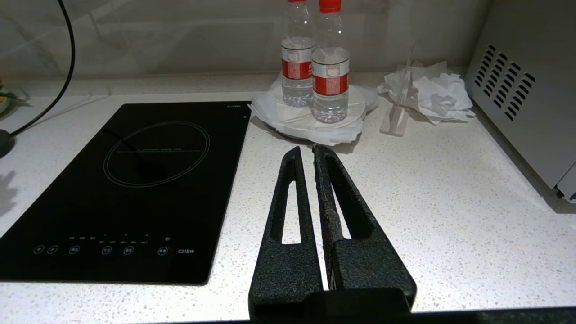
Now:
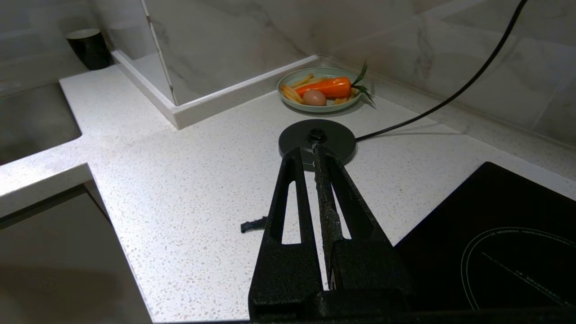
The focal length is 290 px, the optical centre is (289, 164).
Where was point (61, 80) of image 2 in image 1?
out of view
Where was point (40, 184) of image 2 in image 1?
out of view
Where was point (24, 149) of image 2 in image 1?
out of view
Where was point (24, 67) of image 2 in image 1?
out of view
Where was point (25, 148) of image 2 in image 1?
out of view
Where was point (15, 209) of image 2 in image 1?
out of view
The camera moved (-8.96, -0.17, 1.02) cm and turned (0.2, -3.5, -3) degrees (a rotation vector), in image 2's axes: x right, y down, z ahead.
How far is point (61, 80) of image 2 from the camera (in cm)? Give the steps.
Same point in image 1: out of view, so can't triangulate
Estimated depth ≈ 81.3 cm
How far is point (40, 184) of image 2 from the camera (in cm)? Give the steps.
Same point in image 1: out of view, so can't triangulate
Estimated depth ≈ 50.1 cm
